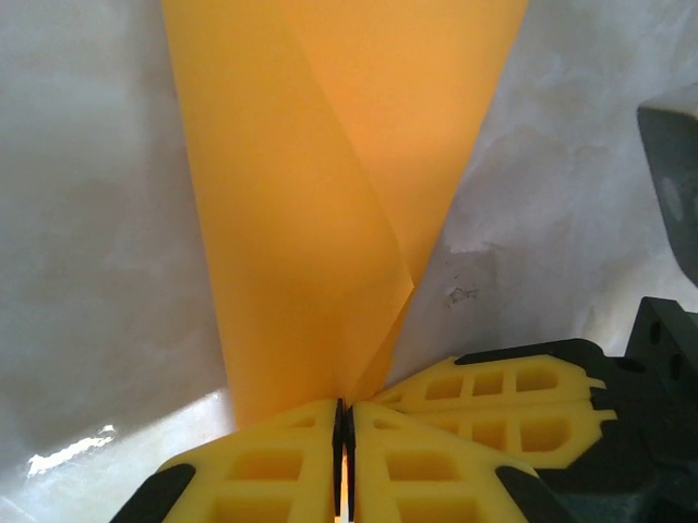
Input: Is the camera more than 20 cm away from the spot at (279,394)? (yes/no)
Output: no
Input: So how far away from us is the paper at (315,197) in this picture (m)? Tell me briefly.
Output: From where the picture was taken, the paper at (315,197) is about 0.10 m away.
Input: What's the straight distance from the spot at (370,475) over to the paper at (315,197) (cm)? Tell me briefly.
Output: Measured in 3D, the distance from the spot at (370,475) to the paper at (315,197) is 6 cm.
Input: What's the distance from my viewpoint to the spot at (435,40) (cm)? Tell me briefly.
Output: The distance from the camera to the spot at (435,40) is 11 cm.
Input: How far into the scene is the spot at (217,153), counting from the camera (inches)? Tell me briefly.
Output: The distance from the camera to the spot at (217,153) is 3 in.
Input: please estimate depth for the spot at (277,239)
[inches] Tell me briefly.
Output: The spot at (277,239) sits 4 in from the camera.
